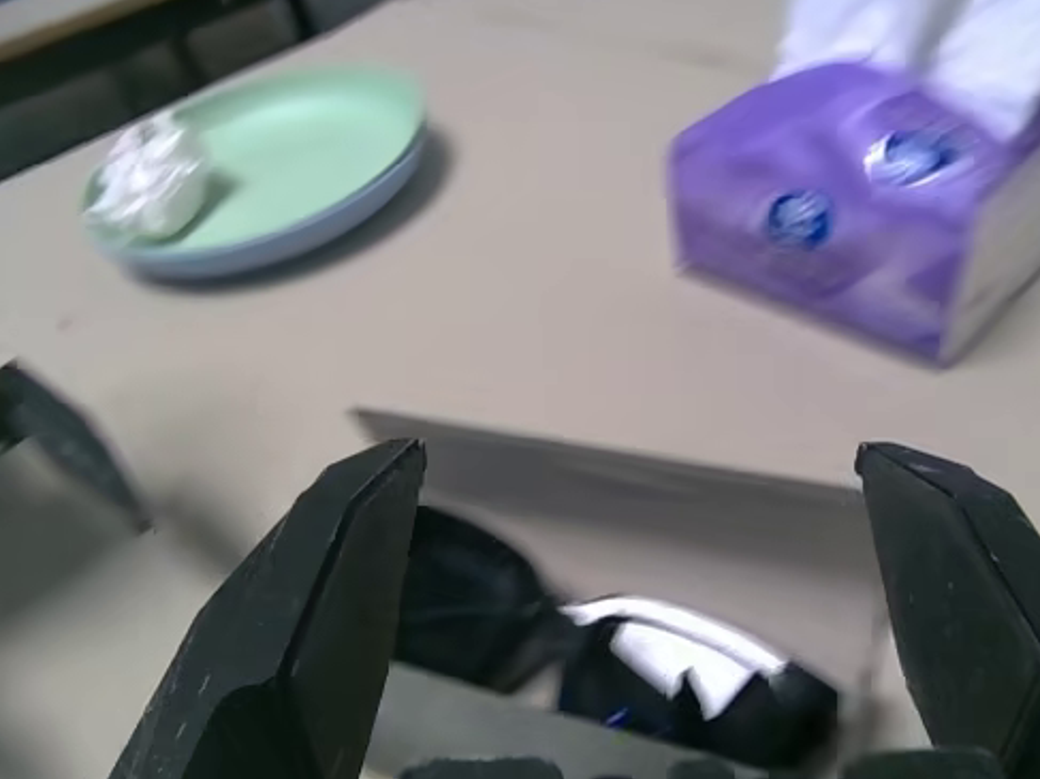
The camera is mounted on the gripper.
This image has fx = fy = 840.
Check whether the tissue at (x=152, y=178) measures more than 2.7 cm from side to side. Answer yes or no.
yes

